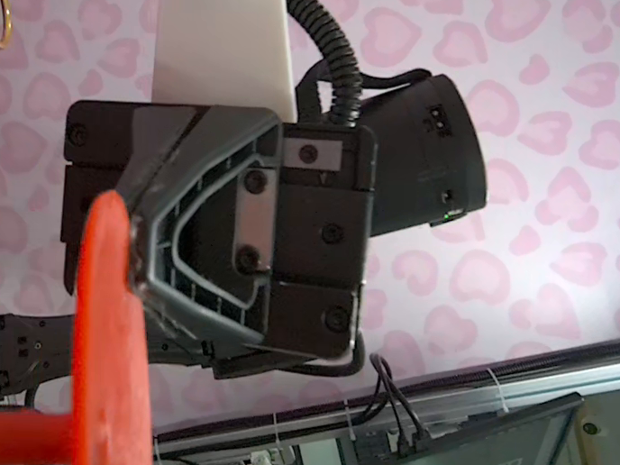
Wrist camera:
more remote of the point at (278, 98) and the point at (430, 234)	The point at (430, 234)
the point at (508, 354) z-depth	93 cm
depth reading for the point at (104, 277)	9 cm
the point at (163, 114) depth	18 cm
